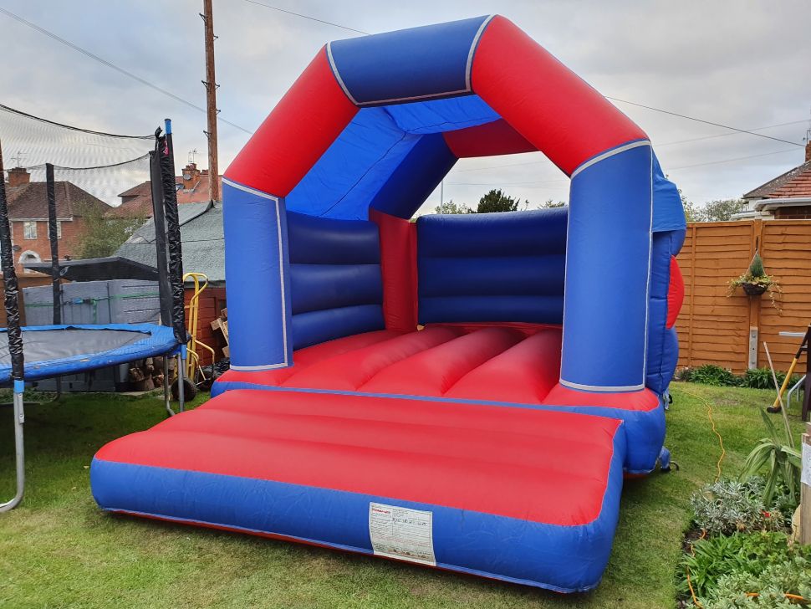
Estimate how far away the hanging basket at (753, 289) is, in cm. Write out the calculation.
Opposite edges: (741, 287), (767, 289)
True size ≈ 20.8 cm
Size in the image = √((767 - 741)² + (289 - 287)²) = 26 px
Focal length ≈ 580 px
Distance = focal length × true size / size in the image = 580 × 20.8 / 26 = 464.0 cm
